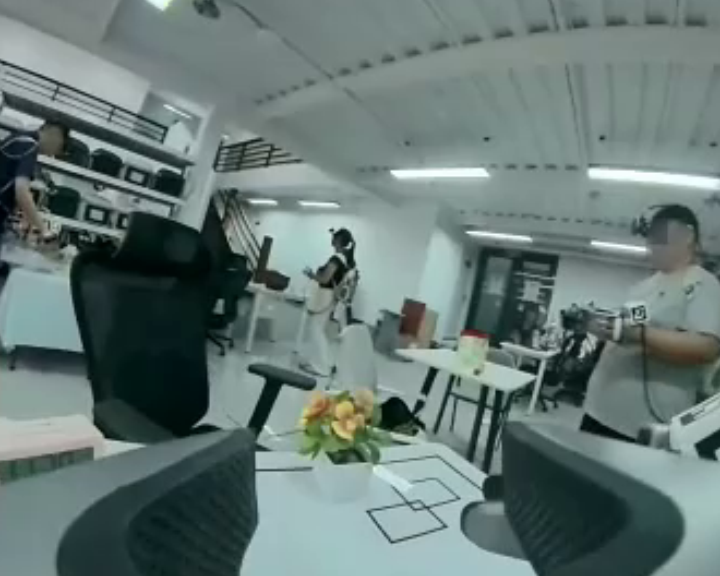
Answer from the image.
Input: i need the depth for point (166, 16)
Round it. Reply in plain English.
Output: Close to 2.0 meters.
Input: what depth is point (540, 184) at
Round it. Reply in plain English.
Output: That's 3.7 meters.
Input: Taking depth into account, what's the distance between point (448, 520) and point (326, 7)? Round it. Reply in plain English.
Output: Around 2.7 meters.
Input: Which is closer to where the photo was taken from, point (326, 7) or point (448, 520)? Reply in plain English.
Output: The closer one is point (448, 520).
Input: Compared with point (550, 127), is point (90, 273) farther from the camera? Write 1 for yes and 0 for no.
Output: 0
